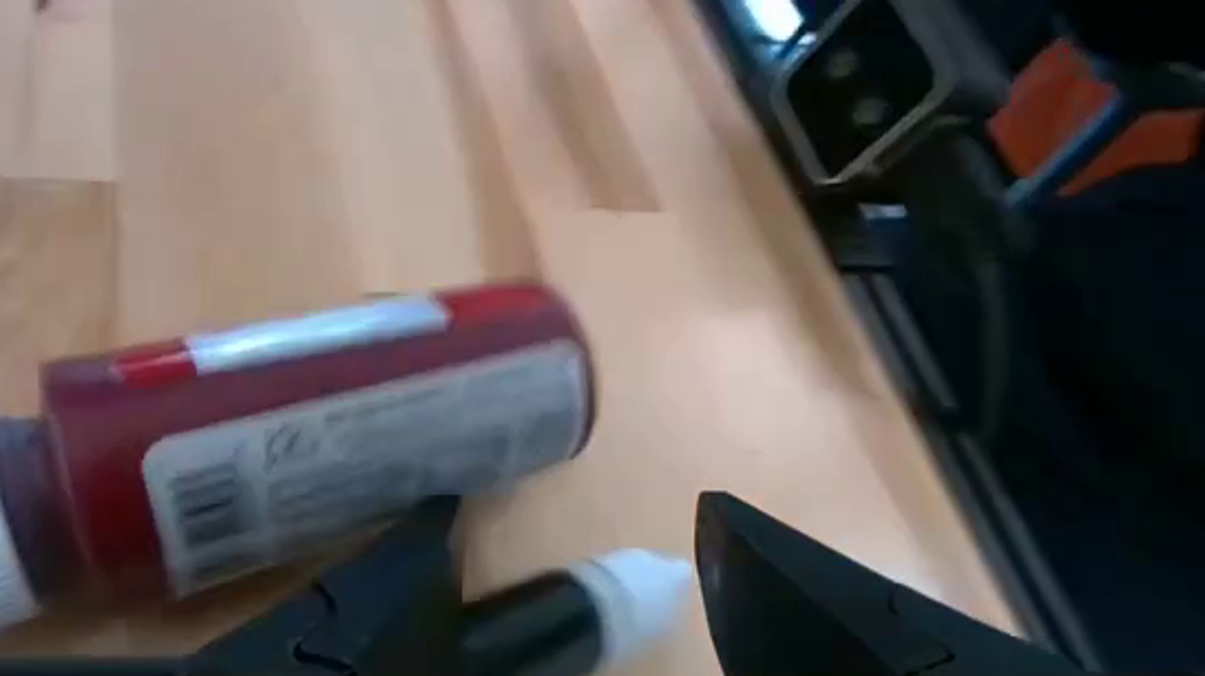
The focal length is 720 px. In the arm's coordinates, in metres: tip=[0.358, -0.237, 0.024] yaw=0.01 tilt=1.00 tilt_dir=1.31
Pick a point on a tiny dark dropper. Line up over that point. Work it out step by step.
Tiny dark dropper: at (560, 624)
Going straight down, the gripper lands at: (553, 557)
Offset right in the image ~ 0.000 m
Offset up in the image ~ -0.012 m
Image right, in the arm's axes = (cos(yaw), sin(yaw)) = (cos(0.01), sin(0.01)) = (1.000, 0.010)
Image up, in the arm's axes = (-sin(yaw), cos(yaw)) = (-0.010, 1.000)
Move = offset right * image right + offset up * image up = 0.000 * (1.000, 0.010) + (-0.012) * (-0.010, 1.000) = (0.000, -0.012) m
Goal = tip + move = (0.358, -0.237) + (0.000, -0.012) = (0.358, -0.249) m
Length of the move = sqrt(0.000**2 + (-0.012)**2) = 0.012 m
Lined up to begin with (within 0.02 m)? 0.012 < 0.02, so yes
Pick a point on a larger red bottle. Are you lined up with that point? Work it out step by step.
Larger red bottle: at (270, 442)
Going straight down, the gripper lands at: (553, 557)
Offset right in the image ~ -0.048 m
Offset up in the image ~ 0.001 m
Image right, in the arm's axes = (cos(yaw), sin(yaw)) = (cos(0.01), sin(0.01)) = (1.000, 0.010)
Image up, in the arm's axes = (-sin(yaw), cos(yaw)) = (-0.010, 1.000)
Move = offset right * image right + offset up * image up = -0.048 * (1.000, 0.010) + 0.001 * (-0.010, 1.000) = (-0.048, 0.001) m
Goal = tip + move = (0.358, -0.237) + (-0.048, 0.001) = (0.310, -0.236) m
Length of the move = sqrt((-0.048)**2 + 0.001**2) = 0.048 m
Lined up (within 0.02 m)? 0.048 >= 0.02, so no
